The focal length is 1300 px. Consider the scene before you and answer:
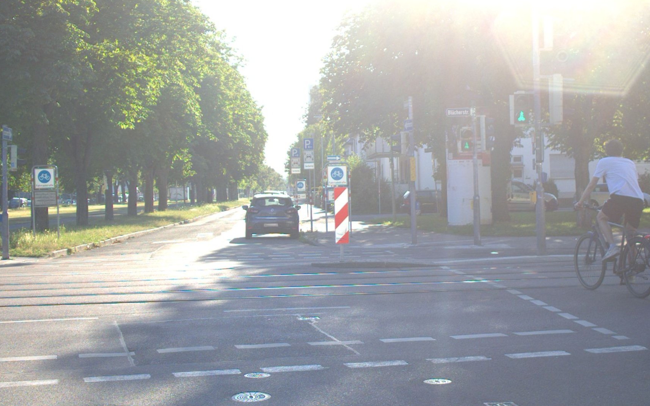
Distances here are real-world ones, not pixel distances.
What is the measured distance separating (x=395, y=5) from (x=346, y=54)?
17.1 feet

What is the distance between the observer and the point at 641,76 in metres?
31.0

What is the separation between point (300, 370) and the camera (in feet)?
34.7

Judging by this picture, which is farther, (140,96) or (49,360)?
(140,96)

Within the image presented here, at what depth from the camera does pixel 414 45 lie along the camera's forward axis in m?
42.8

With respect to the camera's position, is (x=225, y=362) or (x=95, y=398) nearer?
(x=95, y=398)

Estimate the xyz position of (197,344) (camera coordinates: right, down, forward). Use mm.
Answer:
(-1214, 1338, 12408)

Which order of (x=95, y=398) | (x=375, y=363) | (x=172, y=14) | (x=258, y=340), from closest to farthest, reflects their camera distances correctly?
1. (x=95, y=398)
2. (x=375, y=363)
3. (x=258, y=340)
4. (x=172, y=14)

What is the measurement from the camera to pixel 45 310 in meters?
15.6

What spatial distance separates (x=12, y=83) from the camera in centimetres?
3969

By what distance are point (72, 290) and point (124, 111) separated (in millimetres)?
33075

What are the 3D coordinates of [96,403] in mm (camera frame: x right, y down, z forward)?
(-1619, 1411, 9212)

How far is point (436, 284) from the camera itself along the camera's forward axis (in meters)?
18.1

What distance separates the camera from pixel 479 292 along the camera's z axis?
16604 millimetres

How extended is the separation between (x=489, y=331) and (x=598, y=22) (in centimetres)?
2156

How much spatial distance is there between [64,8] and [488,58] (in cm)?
1186

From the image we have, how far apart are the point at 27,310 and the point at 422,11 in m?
28.4

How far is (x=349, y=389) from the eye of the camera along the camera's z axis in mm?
9802

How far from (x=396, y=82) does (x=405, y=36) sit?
1988 mm

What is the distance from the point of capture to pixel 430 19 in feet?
139

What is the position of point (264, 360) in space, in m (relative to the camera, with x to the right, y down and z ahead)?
(-0.52, 1.35, 11.26)

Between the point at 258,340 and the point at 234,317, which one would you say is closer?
the point at 258,340

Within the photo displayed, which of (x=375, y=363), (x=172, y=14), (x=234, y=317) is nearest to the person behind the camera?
(x=375, y=363)
